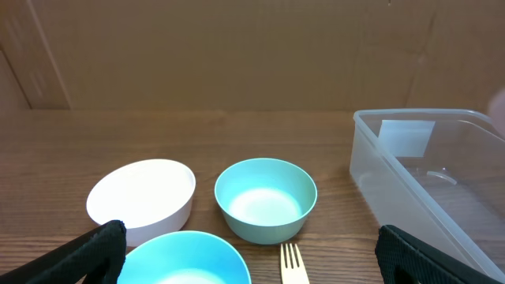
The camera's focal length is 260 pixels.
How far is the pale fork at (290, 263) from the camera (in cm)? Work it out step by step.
Physical size: about 2.3 cm
Edges: (281, 264), (303, 263)
Apparent size = sqrt((303 - 281)^2 + (264 - 263)^2) = 22 px
Distance = focal length * physical size / apparent size = 260 * 2.3 / 22 = 27.2 cm
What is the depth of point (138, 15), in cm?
50.5
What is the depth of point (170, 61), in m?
0.55
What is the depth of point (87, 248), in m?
0.07
